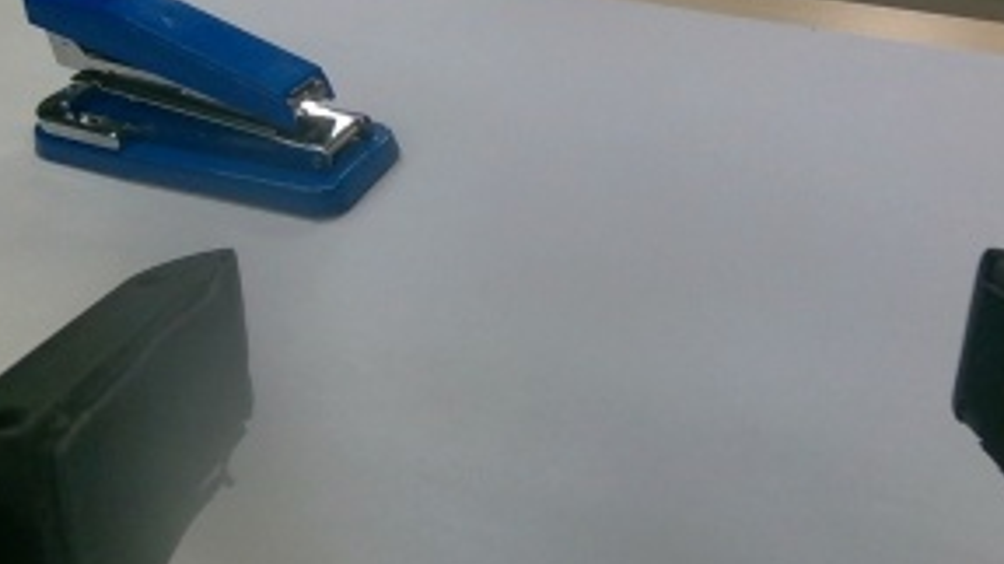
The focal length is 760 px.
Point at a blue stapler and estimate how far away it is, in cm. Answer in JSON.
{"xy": [190, 110], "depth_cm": 26.0}
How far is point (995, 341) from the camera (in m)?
0.082
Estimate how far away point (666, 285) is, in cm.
22.2
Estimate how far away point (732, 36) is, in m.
0.363
